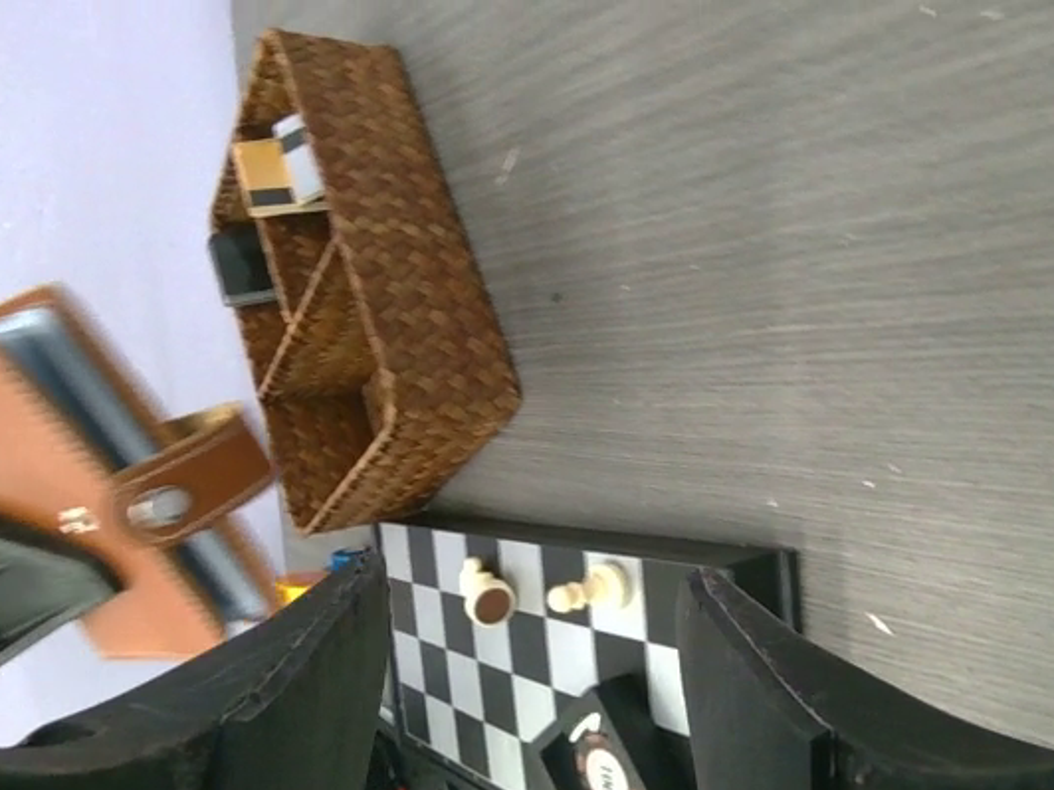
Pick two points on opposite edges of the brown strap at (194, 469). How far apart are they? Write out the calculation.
Actual size ≈ 3.5 cm
Endpoints: (119, 514), (253, 436)
Size in pixels = √((253 − 119)² + (514 − 436)²) = 155 px
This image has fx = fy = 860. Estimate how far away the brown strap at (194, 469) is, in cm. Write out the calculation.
Distance = focal length × actual size ÷ size in pixels = 860 × 3.5 ÷ 155 = 19.4 cm
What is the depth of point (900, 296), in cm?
28.4
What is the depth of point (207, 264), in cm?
83.1
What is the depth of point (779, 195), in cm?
31.8
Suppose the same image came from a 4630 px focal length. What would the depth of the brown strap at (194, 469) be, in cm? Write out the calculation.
Distance = focal length × actual size ÷ size in pixels = 4630 × 3.5 ÷ 155 = 104.5 cm
